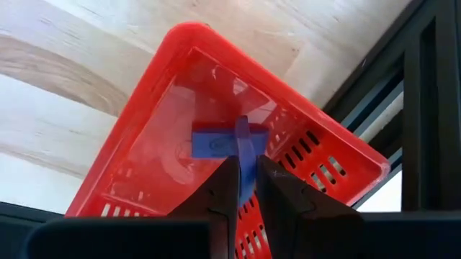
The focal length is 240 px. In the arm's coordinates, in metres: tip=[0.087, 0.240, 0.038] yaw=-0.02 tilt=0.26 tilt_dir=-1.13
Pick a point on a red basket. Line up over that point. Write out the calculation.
Red basket: at (205, 85)
Spot straight below the gripper: (241, 130)
Gap right in the image ≈ -0.019 m
Gap up in the image ≈ 0.027 m
Image right, in the arm's axes = (cos(yaw), sin(yaw)) = (cos(-0.02), sin(-0.02)) = (1.000, -0.020)
Image up, in the arm's axes = (-sin(yaw), cos(yaw)) = (0.020, 1.000)
Move = gap right × image right + gap up × image up = -0.019 × (1.000, -0.020) + 0.027 × (0.020, 1.000) = (-0.018, 0.027) m
New position = tip + move = (0.087, 0.240) + (-0.018, 0.027) = (0.069, 0.267) m
Distance to move = √((-0.018)² + 0.027²) = 0.032 m
Lined up already (within 0.02 m)? 0.032 ≥ 0.02, so no
